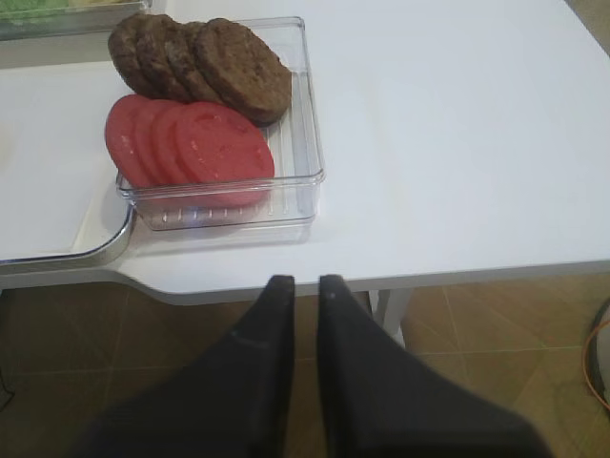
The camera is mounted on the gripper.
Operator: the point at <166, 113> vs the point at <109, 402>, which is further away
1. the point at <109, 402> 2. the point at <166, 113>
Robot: 1. the point at <109, 402>
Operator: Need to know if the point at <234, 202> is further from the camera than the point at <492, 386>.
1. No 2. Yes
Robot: 1. No
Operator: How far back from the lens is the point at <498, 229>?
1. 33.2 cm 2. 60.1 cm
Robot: 1. 33.2 cm
